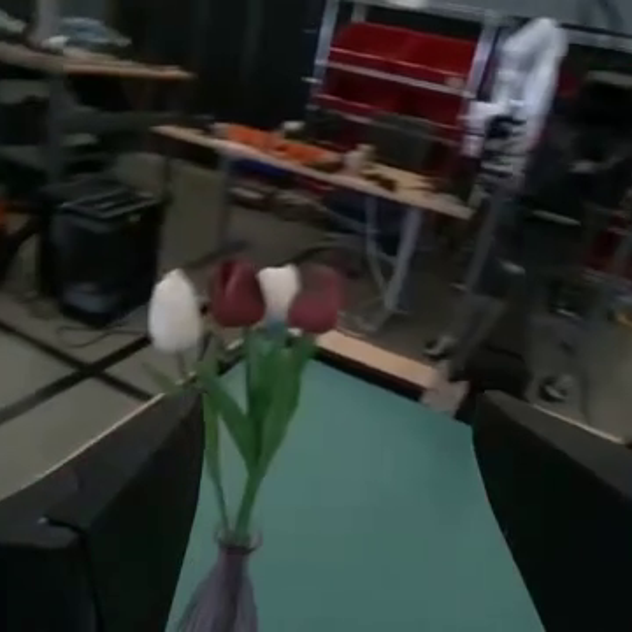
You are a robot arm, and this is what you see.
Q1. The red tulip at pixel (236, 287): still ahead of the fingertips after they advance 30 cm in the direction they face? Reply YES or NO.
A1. NO

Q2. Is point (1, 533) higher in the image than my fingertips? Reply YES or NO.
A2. NO

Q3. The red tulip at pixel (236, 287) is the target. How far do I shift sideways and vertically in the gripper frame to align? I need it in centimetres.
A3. left by 4.6 cm, then down by 4.7 cm

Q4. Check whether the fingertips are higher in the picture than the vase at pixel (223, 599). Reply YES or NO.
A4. YES

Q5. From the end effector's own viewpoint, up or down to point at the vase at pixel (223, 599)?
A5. down

